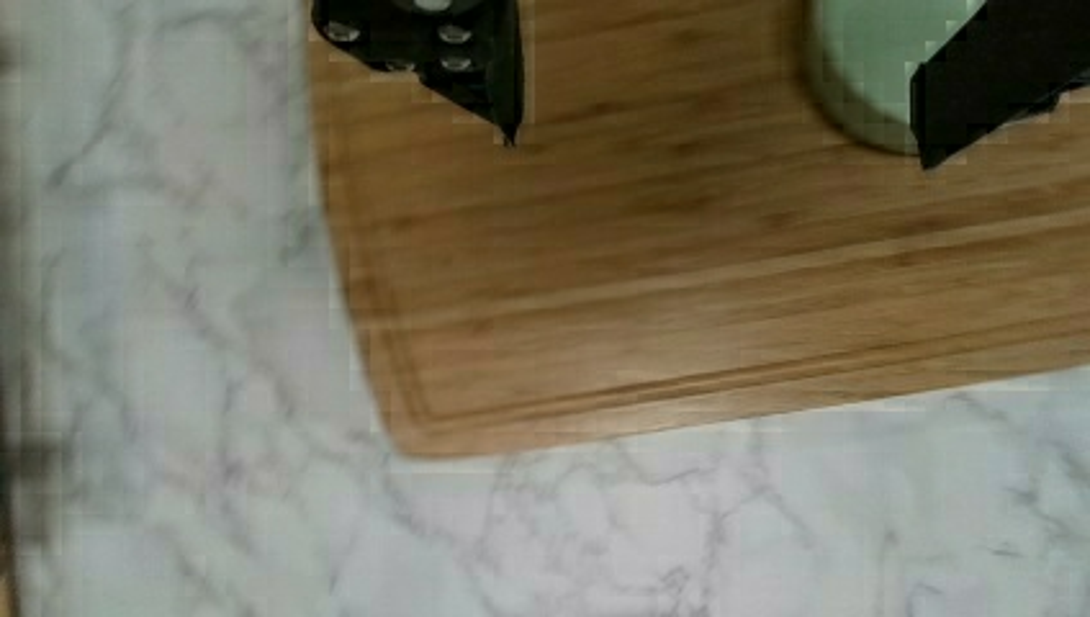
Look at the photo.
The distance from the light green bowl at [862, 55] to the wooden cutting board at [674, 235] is 12 cm.
